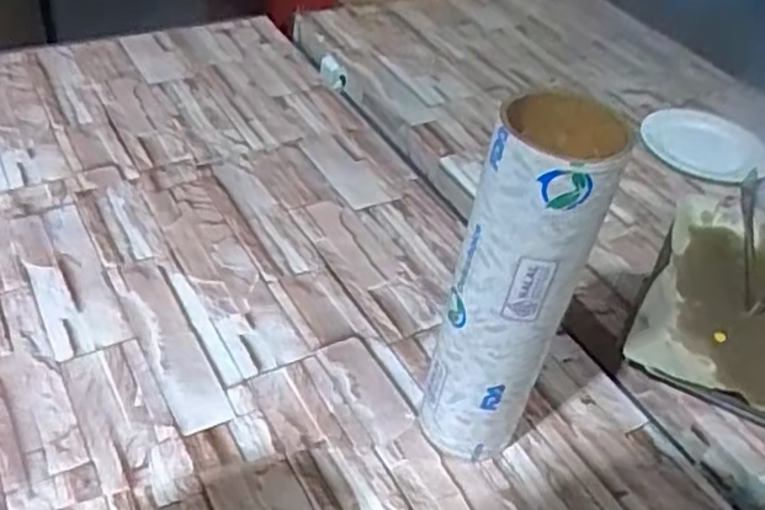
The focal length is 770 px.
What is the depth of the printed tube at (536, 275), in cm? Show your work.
Opposite edges: (582, 94), (439, 449)
Actual size ≈ 29.3 cm
Apparent size = sqrt((582 - 439)^2 + (449 - 94)^2) = 383 px
Distance = focal length * actual size / apparent size = 770 * 29.3 / 383 = 58.9 cm
